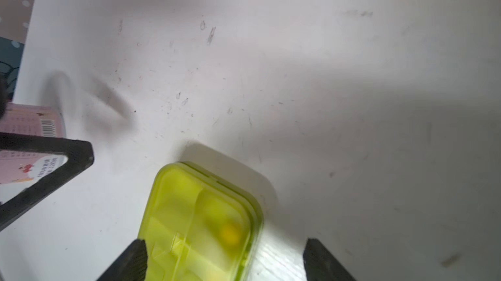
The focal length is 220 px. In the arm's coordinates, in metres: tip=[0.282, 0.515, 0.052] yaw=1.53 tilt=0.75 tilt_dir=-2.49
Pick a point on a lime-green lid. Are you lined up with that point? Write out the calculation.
Lime-green lid: pixel (202, 220)
Spot straight below the gripper: (243, 237)
Gap right in the picture ≈ -0.023 m
Gap up in the picture ≈ 0.004 m
Picture right, in the arm's axes = (cos(yaw), sin(yaw)) = (cos(1.53), sin(1.53)) = (0.041, 0.999)
Picture up, in the arm's axes = (-sin(yaw), cos(yaw)) = (-0.999, 0.041)
Move = gap right × picture right + gap up × picture up = -0.023 × (0.041, 0.999) + 0.004 × (-0.999, 0.041) = (-0.005, -0.023) m
New position = tip + move = (0.282, 0.515) + (-0.005, -0.023) = (0.277, 0.492) m
Length of the move = √((-0.005)² + (-0.023)²) = 0.024 m
Lined up (within 0.02 m)? 0.024 ≥ 0.02, so no
